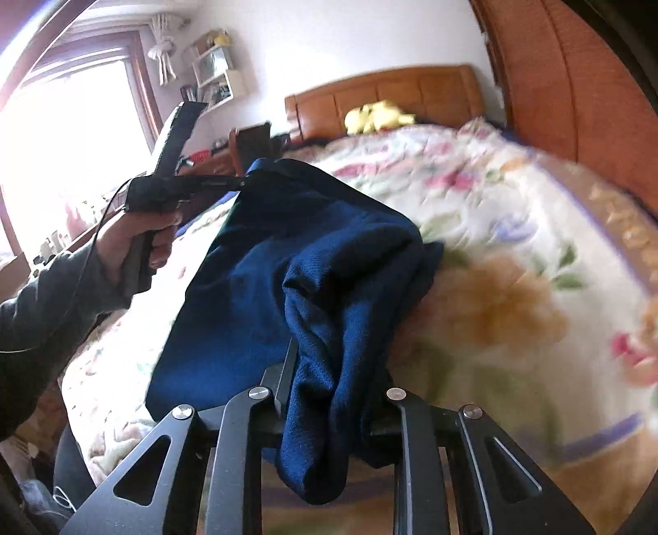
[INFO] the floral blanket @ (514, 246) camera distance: 30.3 cm
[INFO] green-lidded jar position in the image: Not in this picture
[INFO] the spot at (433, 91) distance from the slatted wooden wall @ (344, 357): Can't see any slatted wooden wall
